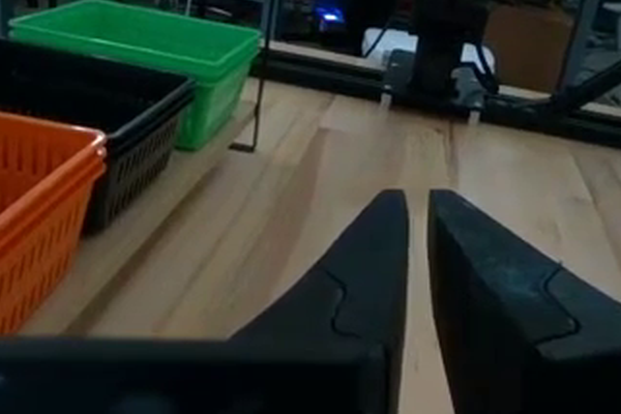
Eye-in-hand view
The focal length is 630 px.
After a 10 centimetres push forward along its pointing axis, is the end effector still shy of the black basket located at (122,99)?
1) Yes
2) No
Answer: 1) Yes
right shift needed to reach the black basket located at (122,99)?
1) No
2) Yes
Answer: 1) No
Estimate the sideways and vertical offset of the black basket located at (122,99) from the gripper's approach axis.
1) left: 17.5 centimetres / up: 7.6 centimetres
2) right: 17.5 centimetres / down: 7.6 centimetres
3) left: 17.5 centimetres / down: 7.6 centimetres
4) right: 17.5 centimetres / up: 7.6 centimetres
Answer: 3) left: 17.5 centimetres / down: 7.6 centimetres
